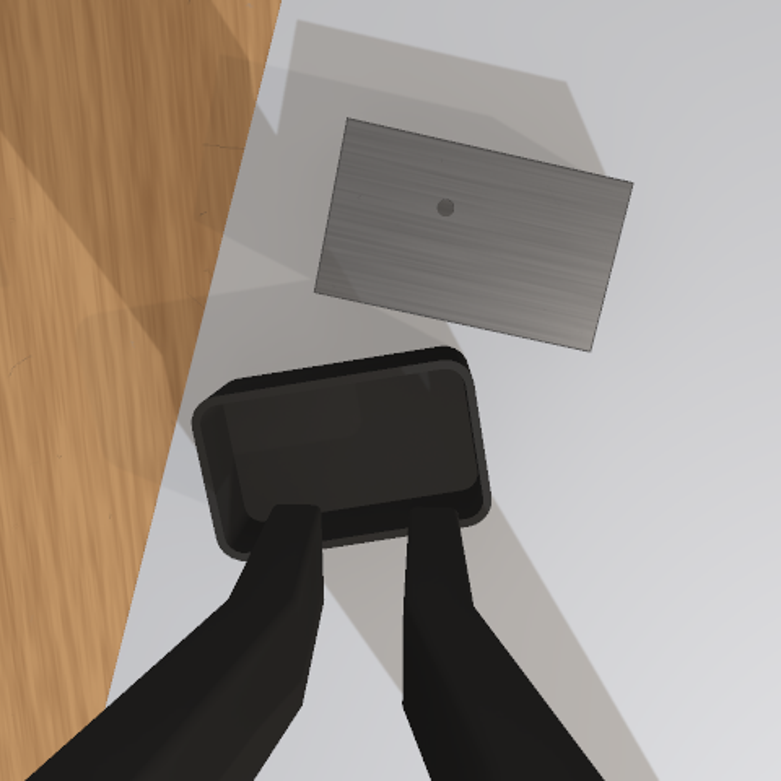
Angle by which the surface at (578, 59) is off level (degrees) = 0
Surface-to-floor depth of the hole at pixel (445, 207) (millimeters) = 4
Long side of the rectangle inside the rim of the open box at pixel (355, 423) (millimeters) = 69
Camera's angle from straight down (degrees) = 11
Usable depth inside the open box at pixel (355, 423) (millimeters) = 25
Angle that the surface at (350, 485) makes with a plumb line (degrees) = 90
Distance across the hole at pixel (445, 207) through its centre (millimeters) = 4
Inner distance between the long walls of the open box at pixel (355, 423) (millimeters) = 41
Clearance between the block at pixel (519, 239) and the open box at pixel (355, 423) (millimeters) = 9
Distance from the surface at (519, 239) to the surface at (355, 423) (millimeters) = 73
